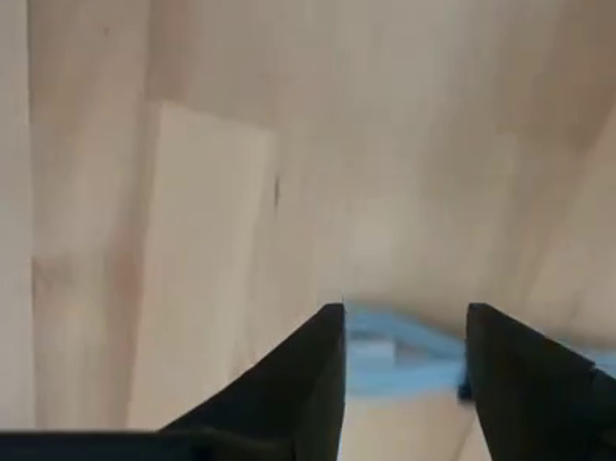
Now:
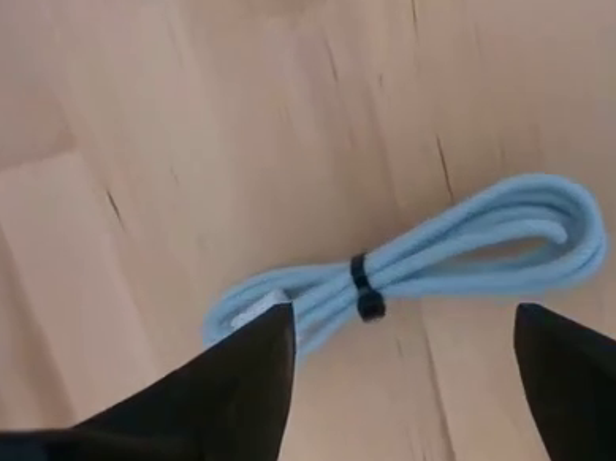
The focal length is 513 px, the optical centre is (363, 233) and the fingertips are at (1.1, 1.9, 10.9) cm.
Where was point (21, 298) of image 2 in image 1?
[141, 211]
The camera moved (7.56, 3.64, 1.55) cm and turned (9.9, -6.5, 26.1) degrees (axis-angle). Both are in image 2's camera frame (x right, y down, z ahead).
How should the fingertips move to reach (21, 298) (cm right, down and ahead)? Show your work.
Same point in image 1: (141, 211)
Lens distortion: small
Without the rotation = (141, 211) rotated by (-9.9, 6.5, -26.1) degrees = (233, 382)
Parallax in x = 233 - 21 = 212 px
Pixels from centre = 233 - 363 = -130 px
Depth = (focal length × move right - pixels from centre × move ahead) / parallax = (513 × 7.56 - (-130) × 1.55) / 212 = (3878.28 - (-201.5)) / 212 = 4079.78 / 212 = 19.2 cm
Right of the camera ≈ -13.0 cm
Down from the camera ≈ 2.5 cm
Offset = (right, down, depth) - fingertips = (-13.0, 2.5, 19.2) - (1.1, 1.9, 10.9) = (-14.1, 0.6, 8.3) cm
Is that point where the fingertips would close? no
